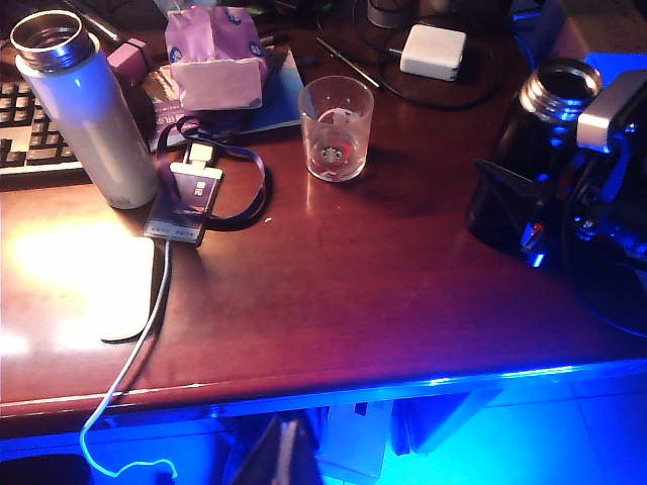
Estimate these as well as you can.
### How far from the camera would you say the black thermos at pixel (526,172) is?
roughly 395 mm

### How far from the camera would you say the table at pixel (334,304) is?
roughly 454 mm

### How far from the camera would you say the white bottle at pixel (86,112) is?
roughly 400 mm

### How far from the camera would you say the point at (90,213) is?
roughly 513 mm

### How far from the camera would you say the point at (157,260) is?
roughly 475 mm

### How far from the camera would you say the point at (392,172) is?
roughly 548 mm

